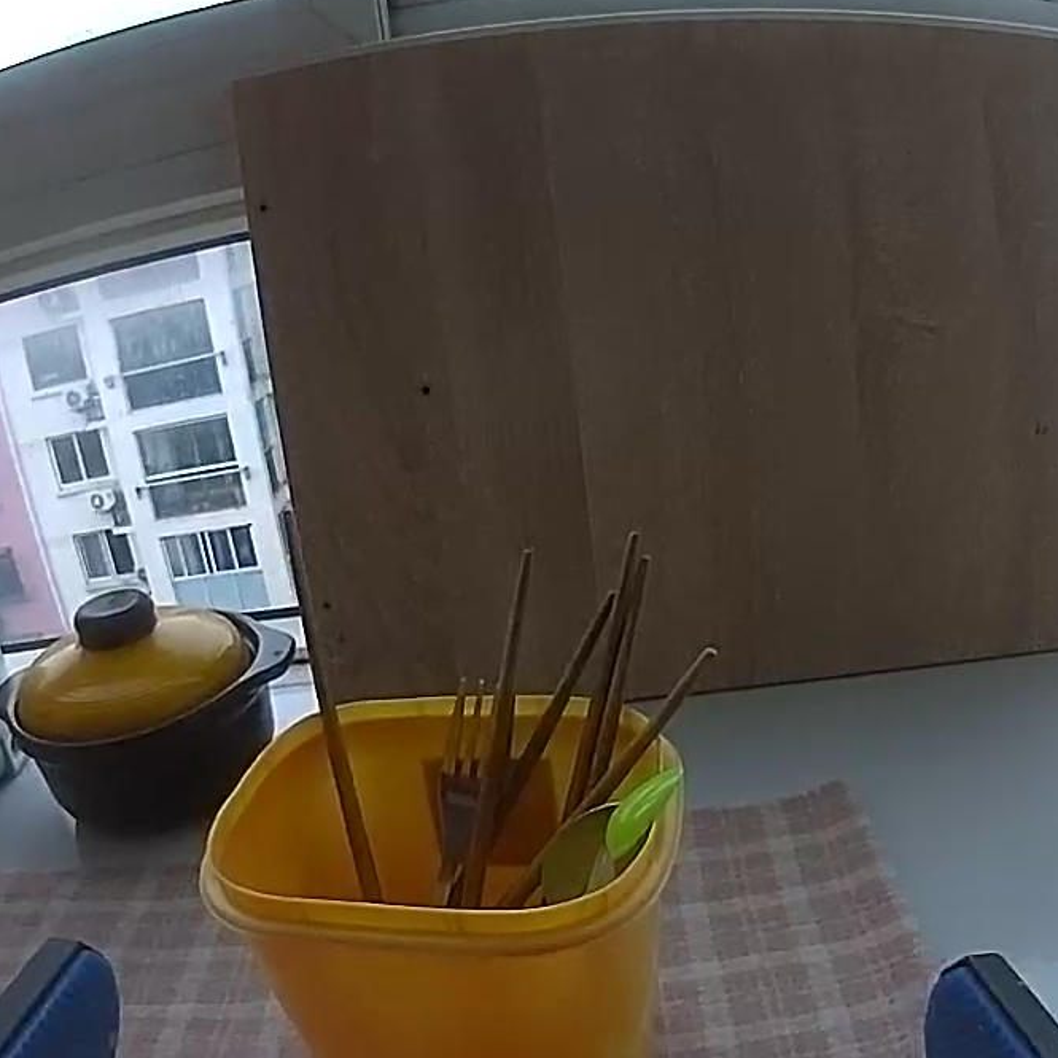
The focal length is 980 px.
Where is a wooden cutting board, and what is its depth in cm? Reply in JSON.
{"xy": [785, 299], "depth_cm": 52.4}
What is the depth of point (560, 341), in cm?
53.6
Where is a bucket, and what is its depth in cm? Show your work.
Pixel: (457, 1031)
Edges: (204, 897), (656, 951)
Apparent size = sqrt((656 - 204)^2 + (951 - 897)^2) = 455 px
Real size: about 13.6 cm
Depth = focal length * real size / apparent size = 980 * 13.6 / 455 = 29.3 cm
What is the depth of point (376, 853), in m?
0.373
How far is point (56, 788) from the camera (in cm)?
53.3
